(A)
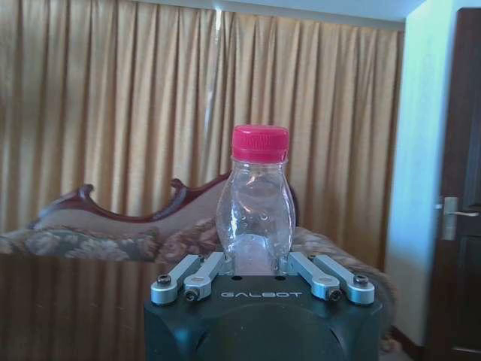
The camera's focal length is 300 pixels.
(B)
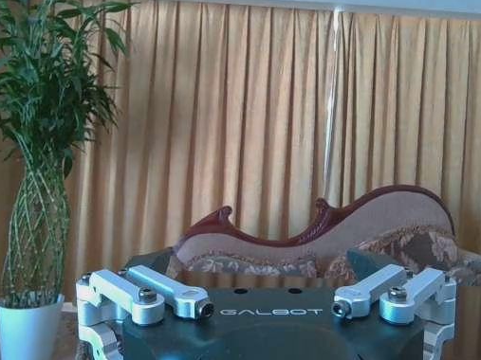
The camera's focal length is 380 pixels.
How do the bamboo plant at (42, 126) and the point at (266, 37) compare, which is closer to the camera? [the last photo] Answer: the bamboo plant at (42, 126)
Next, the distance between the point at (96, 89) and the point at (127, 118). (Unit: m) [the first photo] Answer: 0.34 m
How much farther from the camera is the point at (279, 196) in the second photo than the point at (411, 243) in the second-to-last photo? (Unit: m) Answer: 0.88 m
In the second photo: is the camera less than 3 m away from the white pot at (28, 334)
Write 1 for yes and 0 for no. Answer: 1
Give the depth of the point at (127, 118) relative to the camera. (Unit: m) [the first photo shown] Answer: 2.37 m
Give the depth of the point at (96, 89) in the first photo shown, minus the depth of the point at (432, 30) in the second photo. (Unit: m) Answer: -0.44 m
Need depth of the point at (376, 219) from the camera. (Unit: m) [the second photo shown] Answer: 2.17 m
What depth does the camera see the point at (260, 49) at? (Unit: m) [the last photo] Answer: 2.73 m
